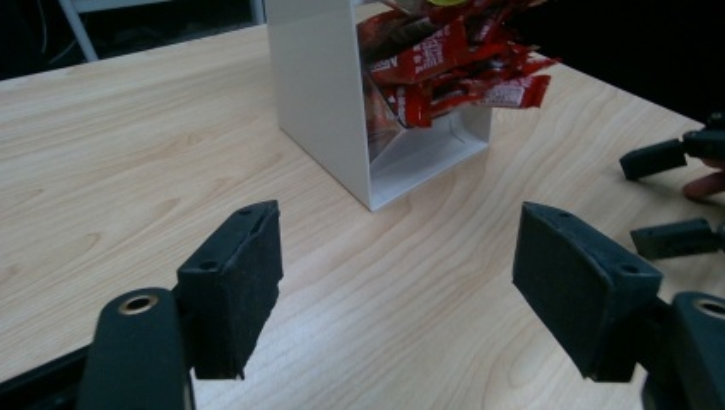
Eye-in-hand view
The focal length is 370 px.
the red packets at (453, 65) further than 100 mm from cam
yep
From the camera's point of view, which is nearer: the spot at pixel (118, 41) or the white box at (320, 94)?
white box at (320, 94)
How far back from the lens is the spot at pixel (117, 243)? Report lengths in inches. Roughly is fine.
9
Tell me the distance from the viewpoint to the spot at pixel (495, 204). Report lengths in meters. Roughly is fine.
0.28
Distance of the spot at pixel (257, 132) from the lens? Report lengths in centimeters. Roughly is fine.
32
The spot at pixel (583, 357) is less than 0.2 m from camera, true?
yep
